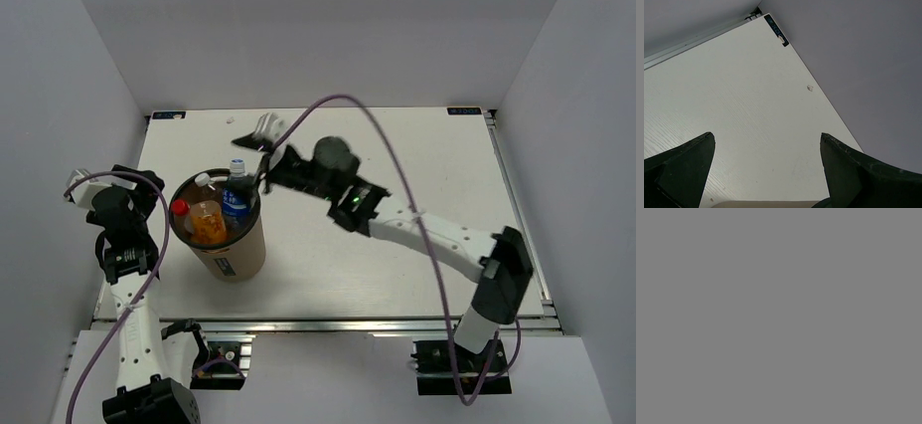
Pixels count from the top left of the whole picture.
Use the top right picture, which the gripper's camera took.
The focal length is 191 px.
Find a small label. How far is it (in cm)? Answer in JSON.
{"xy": [777, 31], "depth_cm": 59.9}
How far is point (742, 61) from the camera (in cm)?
47.9
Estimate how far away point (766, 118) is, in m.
0.48
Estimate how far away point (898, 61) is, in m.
0.50
